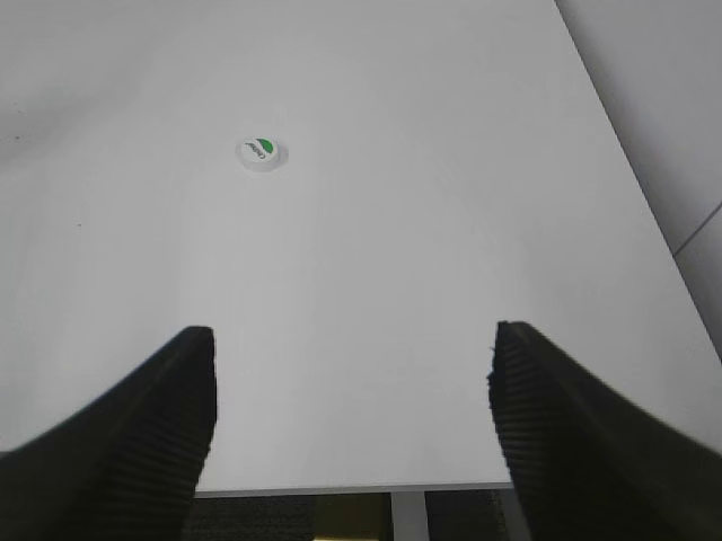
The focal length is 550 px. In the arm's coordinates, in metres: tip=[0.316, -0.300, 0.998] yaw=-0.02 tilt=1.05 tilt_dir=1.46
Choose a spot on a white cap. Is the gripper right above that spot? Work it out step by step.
White cap: pixel (260, 154)
Where the gripper would land: (293, 536)
Gap right in the picture: about -0.042 m
Gap up in the picture: about 0.281 m
Picture right, in the arm's axes = (cos(yaw), sin(yaw)) = (cos(-0.02), sin(-0.02)) = (1.000, -0.020)
Picture up, in the arm's axes = (-sin(yaw), cos(yaw)) = (0.020, 1.000)
Move = gap right * picture right + gap up * picture up = -0.042 * (1.000, -0.020) + 0.281 * (0.020, 1.000) = (-0.036, 0.282) m
Target = tip + move = (0.316, -0.300) + (-0.036, 0.282) = (0.280, -0.018) m
Length of the move = sqrt((-0.036)^2 + 0.282^2) = 0.284 m
Lined up (within 0.02 m)? 0.284 >= 0.02, so no
